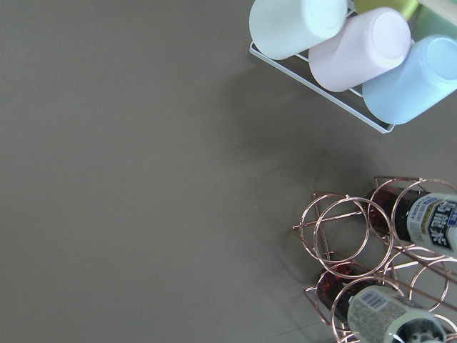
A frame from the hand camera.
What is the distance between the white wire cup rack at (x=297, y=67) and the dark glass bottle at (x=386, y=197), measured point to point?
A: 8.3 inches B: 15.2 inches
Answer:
A: 8.3 inches
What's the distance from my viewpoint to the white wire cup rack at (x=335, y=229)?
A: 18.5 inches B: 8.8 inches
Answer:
A: 18.5 inches
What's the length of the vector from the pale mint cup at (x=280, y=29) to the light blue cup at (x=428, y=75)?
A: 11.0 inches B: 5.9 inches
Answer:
B: 5.9 inches
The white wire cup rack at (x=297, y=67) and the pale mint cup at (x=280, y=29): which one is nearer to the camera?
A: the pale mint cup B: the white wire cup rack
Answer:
A: the pale mint cup
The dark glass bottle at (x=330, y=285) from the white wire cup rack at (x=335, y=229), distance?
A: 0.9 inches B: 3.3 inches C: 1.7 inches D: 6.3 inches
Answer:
B: 3.3 inches
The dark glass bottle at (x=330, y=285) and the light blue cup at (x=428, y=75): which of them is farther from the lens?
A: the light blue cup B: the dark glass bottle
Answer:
B: the dark glass bottle
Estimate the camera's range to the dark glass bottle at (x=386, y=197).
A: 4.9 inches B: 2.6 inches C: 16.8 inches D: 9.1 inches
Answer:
C: 16.8 inches
